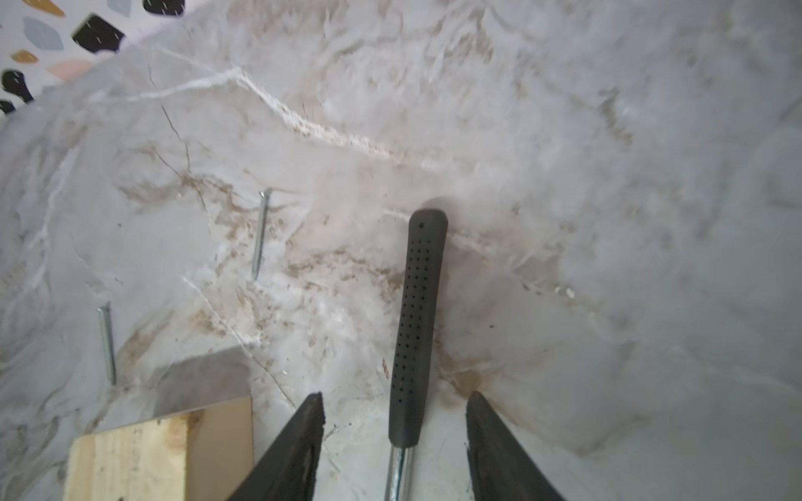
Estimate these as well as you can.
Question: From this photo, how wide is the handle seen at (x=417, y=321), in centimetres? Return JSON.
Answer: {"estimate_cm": 1.7}

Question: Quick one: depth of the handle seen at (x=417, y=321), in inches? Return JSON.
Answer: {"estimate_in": 5.5}

